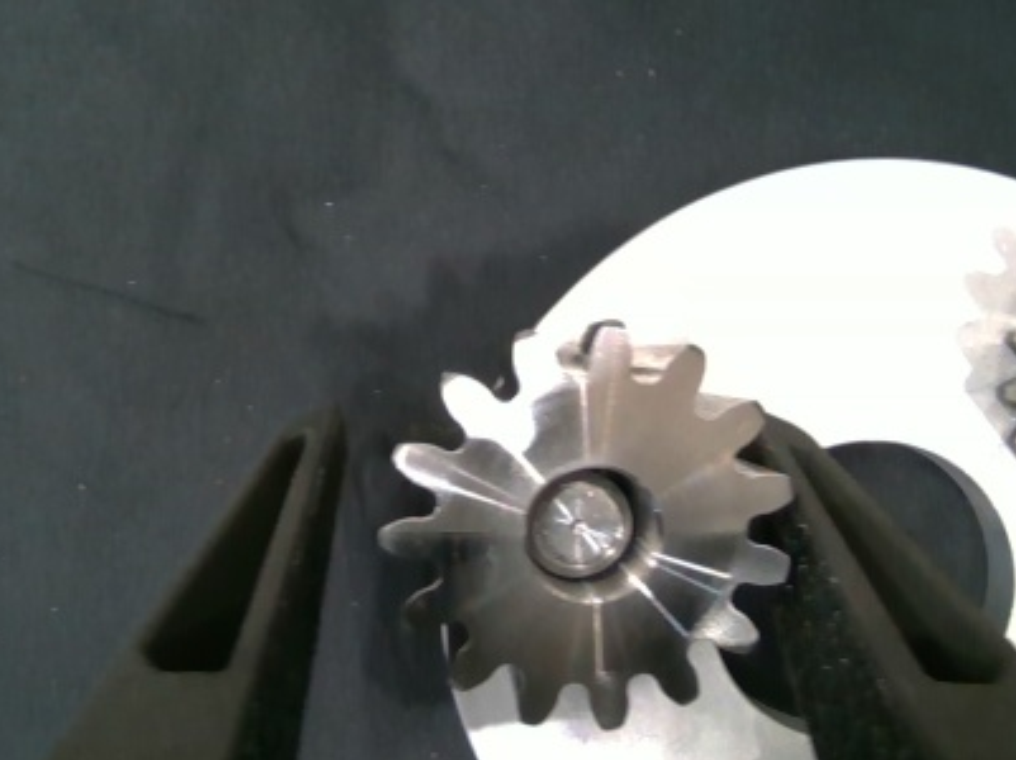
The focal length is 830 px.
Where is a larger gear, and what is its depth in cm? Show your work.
Position in the image: (586, 530)
Opposite edges: (410, 602), (741, 460)
Apparent size = sqrt((741 - 410)^2 + (602 - 460)^2) = 360 px
Physical size ≈ 4.5 cm
Distance = focal length * physical size / apparent size = 830 * 4.5 / 360 = 10.4 cm
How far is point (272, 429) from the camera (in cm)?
13.5
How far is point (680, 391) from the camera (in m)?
0.101
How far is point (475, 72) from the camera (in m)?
0.129
